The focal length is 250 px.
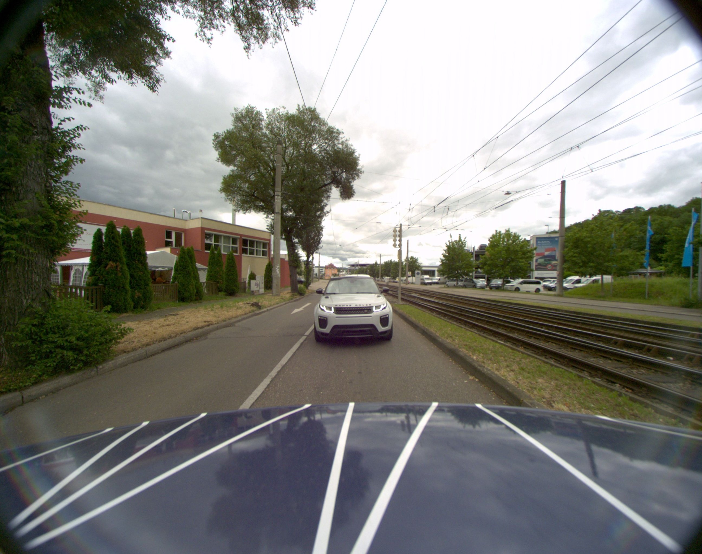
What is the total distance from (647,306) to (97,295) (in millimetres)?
30048

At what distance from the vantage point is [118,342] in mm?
4662

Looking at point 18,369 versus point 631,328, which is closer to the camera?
point 18,369

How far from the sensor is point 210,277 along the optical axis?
54.1ft

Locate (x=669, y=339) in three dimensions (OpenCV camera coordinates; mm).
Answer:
(9510, 1789, 7396)

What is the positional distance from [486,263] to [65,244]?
1468 inches

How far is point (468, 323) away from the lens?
9.63 meters

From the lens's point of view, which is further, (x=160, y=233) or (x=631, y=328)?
(x=160, y=233)

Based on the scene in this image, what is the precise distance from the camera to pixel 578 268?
21.7 meters

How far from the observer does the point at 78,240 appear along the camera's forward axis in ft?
13.6

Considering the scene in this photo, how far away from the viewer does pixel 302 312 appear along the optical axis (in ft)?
41.7

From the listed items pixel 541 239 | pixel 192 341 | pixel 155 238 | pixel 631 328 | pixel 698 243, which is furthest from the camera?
pixel 541 239

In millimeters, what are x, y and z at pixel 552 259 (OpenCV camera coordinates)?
(41556, -4200, 51275)

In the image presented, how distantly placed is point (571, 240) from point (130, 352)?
31159mm

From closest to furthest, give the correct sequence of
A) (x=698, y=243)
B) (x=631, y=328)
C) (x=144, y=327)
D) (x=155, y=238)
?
1. (x=144, y=327)
2. (x=631, y=328)
3. (x=698, y=243)
4. (x=155, y=238)

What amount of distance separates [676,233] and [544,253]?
23.0m

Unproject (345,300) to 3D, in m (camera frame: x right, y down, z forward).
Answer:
(-0.16, 0.52, 6.19)

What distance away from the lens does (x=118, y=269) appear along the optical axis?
30.7 feet

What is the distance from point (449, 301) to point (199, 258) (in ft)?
72.8

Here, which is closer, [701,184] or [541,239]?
[701,184]

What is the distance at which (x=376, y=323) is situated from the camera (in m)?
5.31

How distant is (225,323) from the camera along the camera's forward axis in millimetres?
8685

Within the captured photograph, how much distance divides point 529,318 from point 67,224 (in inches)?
527
